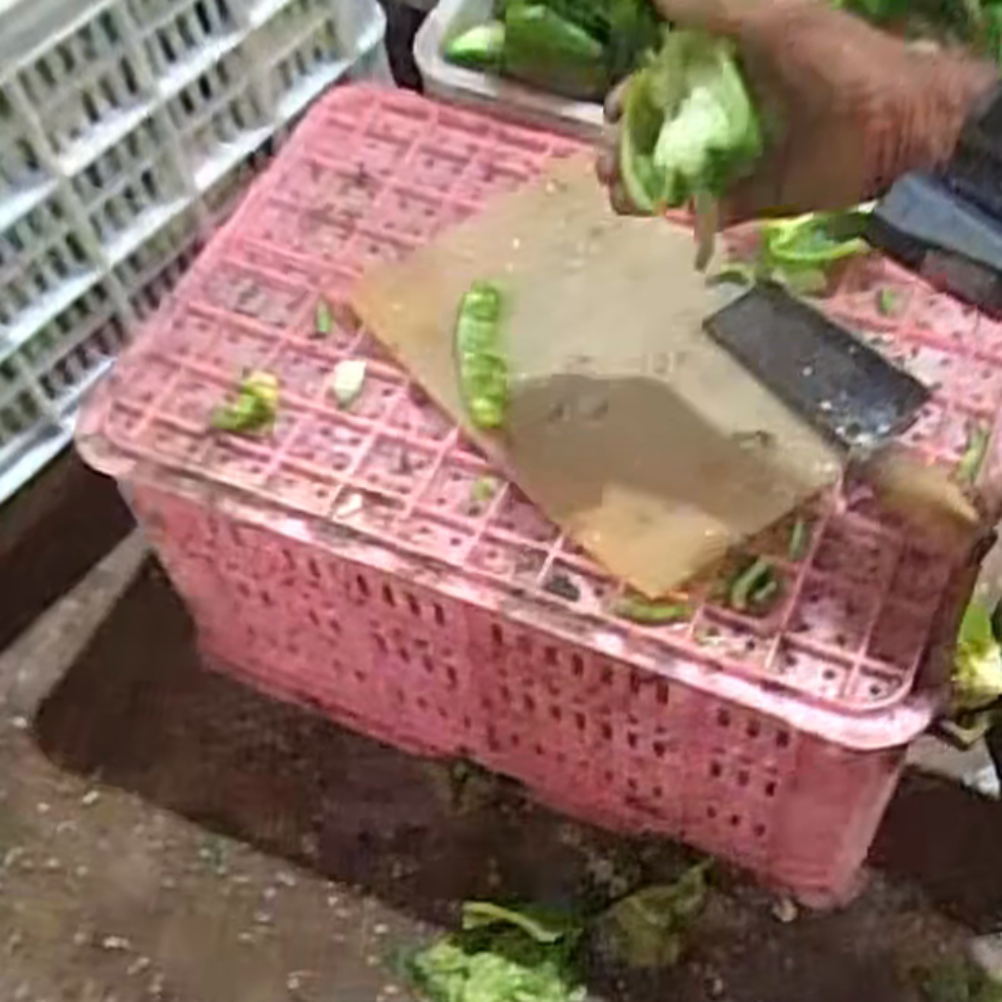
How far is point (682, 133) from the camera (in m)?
0.55
